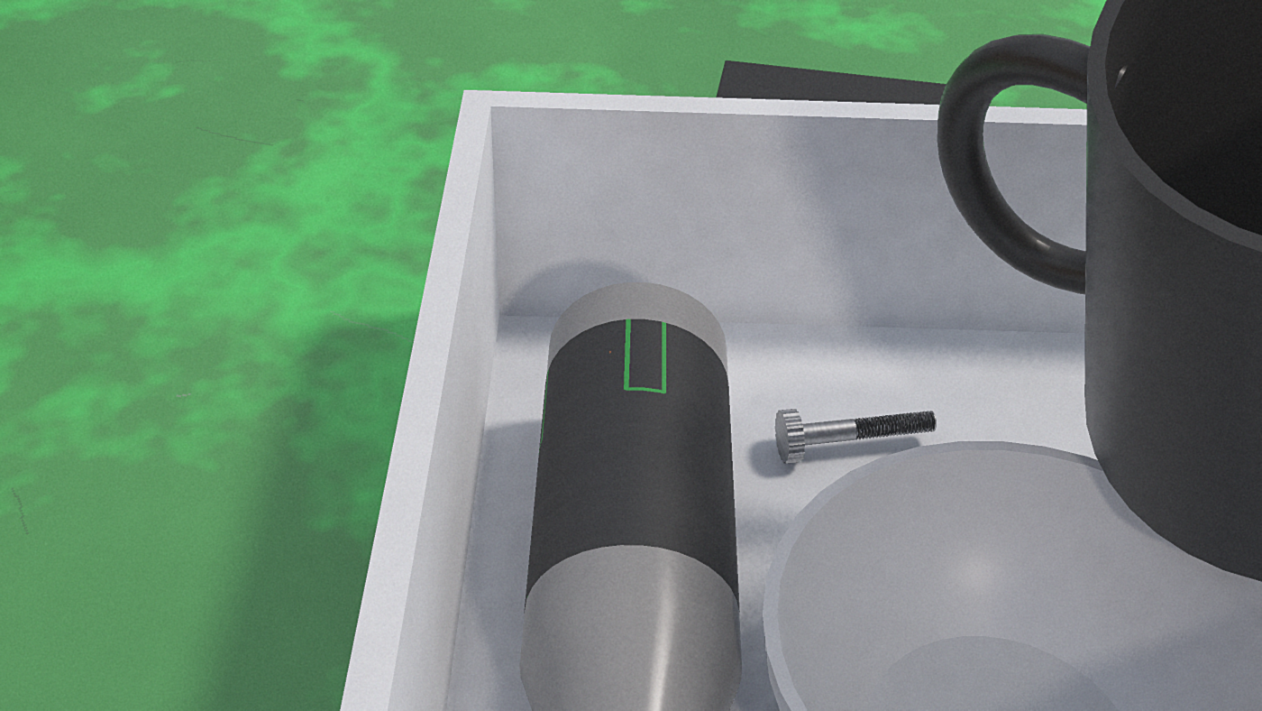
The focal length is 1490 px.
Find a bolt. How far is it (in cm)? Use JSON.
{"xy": [843, 430], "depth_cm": 39.7}
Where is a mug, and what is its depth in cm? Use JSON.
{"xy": [1150, 250], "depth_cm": 25.5}
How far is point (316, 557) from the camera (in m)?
0.374
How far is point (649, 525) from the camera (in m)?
0.317
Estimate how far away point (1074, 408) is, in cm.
41.9
